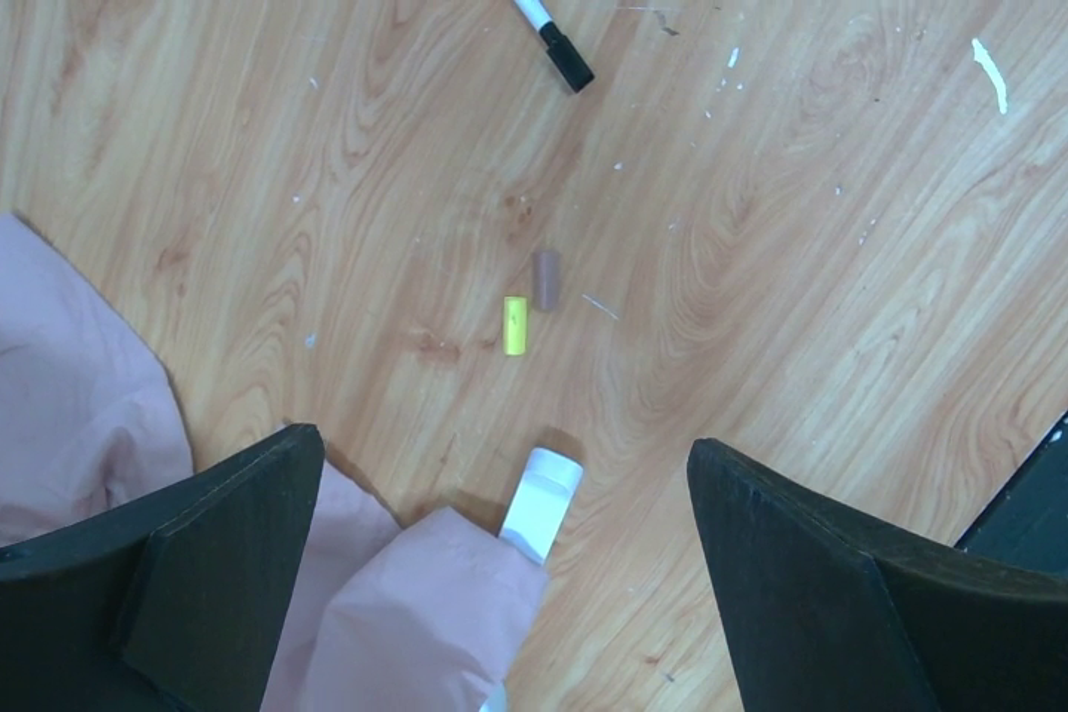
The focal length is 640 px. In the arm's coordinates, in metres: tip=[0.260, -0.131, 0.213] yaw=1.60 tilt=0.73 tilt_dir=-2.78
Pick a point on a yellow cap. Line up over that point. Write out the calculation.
Yellow cap: at (516, 303)
Where the gripper would land: (612, 332)
Gap right in the picture ≈ -0.050 m
Gap up in the picture ≈ 0.013 m
Picture right, in the arm's axes = (cos(yaw), sin(yaw)) = (cos(1.60), sin(1.60)) = (-0.029, 1.000)
Picture up, in the arm's axes = (-sin(yaw), cos(yaw)) = (-1.000, -0.029)
Move = gap right · picture right + gap up · picture up = -0.050 · (-0.029, 1.000) + 0.013 · (-1.000, -0.029) = (-0.012, -0.050) m
Goal = tip + move = (0.260, -0.131) + (-0.012, -0.050) = (0.248, -0.181) m
Distance to move = √((-0.012)² + (-0.050)²) = 0.051 m
Lined up already (within 0.02 m)? 0.051 ≥ 0.02, so no
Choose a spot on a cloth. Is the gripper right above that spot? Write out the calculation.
Cloth: at (22, 422)
Where the gripper would land: (612, 332)
Gap right in the picture ≈ -0.401 m
Gap up in the picture ≈ -0.082 m
Picture right, in the arm's axes = (cos(yaw), sin(yaw)) = (cos(1.60), sin(1.60)) = (-0.029, 1.000)
Picture up, in the arm's axes = (-sin(yaw), cos(yaw)) = (-1.000, -0.029)
Move = gap right · picture right + gap up · picture up = -0.401 · (-0.029, 1.000) + (-0.082) · (-1.000, -0.029) = (0.094, -0.399) m
Goal = tip + move = (0.260, -0.131) + (0.094, -0.399) = (0.354, -0.530) m
Distance to move = √(0.094² + (-0.399)²) = 0.410 m
Lined up (within 0.02 m)? 0.410 ≥ 0.02, so no
